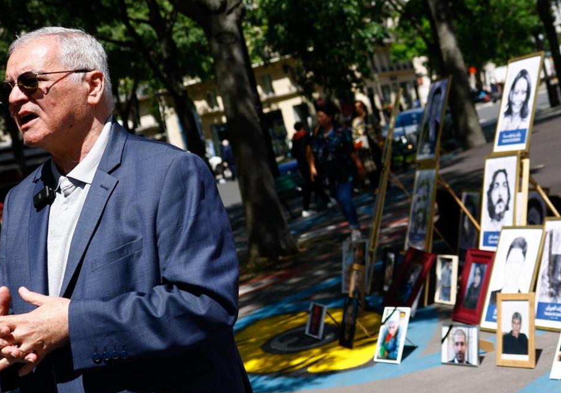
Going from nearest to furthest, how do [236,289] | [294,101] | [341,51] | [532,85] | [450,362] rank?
[236,289], [450,362], [532,85], [341,51], [294,101]

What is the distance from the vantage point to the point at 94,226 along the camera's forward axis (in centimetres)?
241

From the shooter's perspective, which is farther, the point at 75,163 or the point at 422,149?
the point at 422,149

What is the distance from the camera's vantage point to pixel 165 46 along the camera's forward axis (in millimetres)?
18620

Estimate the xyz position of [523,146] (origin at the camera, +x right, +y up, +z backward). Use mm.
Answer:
(2108, 429, -7783)

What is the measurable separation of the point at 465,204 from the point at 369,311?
61.9 inches

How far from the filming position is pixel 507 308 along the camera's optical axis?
622 centimetres

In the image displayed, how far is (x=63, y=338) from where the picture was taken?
2.29m

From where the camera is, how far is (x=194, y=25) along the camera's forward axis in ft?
124

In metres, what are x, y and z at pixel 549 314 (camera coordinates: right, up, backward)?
(1.99, -0.87, -6.62)

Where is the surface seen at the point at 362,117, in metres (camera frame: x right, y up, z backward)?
(1.52, 1.46, -16.59)

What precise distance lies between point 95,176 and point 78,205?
0.12 m

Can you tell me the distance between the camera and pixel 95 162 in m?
2.56

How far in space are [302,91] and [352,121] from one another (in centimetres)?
1191

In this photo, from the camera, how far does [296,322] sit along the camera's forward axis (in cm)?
865

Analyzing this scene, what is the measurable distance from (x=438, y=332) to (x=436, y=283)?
1150 mm

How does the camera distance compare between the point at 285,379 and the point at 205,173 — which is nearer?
the point at 205,173

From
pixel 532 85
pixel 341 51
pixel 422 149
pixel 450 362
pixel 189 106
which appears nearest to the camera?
pixel 450 362

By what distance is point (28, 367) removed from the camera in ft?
7.87

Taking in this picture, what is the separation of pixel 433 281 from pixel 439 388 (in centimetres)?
265

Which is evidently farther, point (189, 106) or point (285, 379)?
point (189, 106)

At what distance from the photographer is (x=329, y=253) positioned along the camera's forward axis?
1224cm

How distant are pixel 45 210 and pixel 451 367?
13.9 ft
